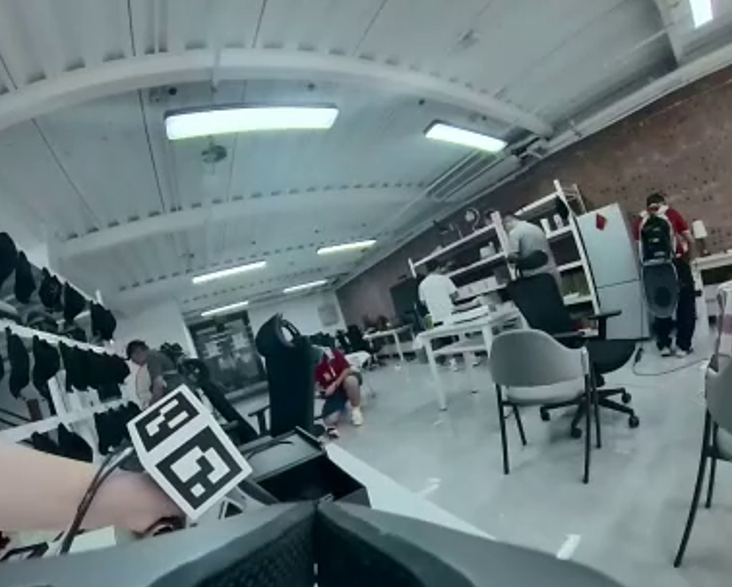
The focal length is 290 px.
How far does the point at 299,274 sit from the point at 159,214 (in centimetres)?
249.2

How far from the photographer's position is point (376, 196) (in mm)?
4284

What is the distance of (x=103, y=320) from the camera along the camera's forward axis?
1.667 meters

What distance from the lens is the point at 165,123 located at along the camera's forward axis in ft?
4.732

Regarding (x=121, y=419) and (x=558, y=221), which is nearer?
(x=121, y=419)

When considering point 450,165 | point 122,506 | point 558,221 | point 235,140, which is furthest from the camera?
point 450,165

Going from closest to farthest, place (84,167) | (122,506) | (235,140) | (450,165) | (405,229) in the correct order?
(122,506) → (84,167) → (235,140) → (450,165) → (405,229)

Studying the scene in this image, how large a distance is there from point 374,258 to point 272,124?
365.2 cm

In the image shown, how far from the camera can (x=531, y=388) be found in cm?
134.4

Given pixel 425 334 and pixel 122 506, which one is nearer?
pixel 122 506

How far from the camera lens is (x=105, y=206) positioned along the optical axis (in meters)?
2.159

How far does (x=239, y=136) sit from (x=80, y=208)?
161.0cm

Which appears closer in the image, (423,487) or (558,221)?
(423,487)

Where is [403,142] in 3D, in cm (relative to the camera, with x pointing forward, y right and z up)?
(334.9, 45.9, 173.8)

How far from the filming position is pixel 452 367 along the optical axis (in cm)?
402.5

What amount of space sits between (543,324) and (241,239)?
12.694 feet

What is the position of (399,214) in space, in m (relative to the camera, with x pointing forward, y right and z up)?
(5.011, 0.573, 1.330)

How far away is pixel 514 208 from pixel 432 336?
2794 millimetres

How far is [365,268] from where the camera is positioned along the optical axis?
543.4 centimetres

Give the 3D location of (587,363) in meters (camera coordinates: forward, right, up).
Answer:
(1.143, 0.986, -0.256)

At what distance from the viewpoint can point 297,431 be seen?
1.528ft

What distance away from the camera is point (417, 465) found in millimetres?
1705

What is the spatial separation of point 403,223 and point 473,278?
1.540 m
